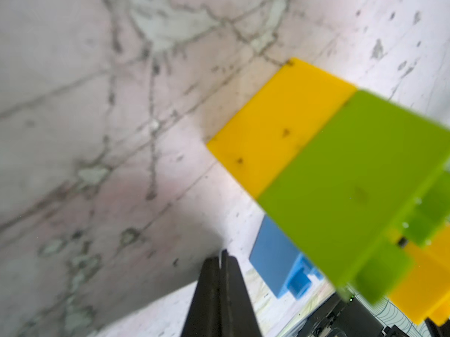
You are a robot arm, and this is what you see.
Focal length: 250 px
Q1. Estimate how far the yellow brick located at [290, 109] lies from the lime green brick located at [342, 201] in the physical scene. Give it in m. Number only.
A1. 0.022

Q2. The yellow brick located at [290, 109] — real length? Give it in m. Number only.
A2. 0.031

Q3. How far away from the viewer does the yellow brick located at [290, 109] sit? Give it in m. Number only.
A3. 0.057

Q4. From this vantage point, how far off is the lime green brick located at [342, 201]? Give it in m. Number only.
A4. 0.043

